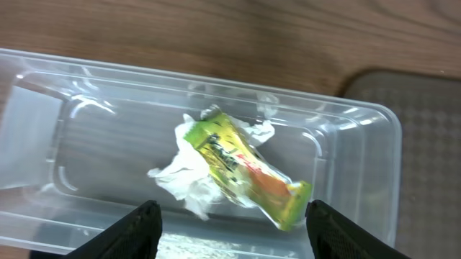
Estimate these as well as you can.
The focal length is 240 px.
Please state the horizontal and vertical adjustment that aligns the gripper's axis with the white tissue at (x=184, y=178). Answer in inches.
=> Left: 1.9 inches, then down: 3.0 inches.
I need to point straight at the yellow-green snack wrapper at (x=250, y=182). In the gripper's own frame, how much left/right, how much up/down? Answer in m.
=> Right: 0.017 meters, then down: 0.065 meters.
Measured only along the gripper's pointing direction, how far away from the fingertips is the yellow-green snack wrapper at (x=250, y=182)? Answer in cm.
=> Approximately 10.1 centimeters.
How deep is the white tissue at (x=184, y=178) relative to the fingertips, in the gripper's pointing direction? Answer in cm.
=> Approximately 12.0 centimeters.
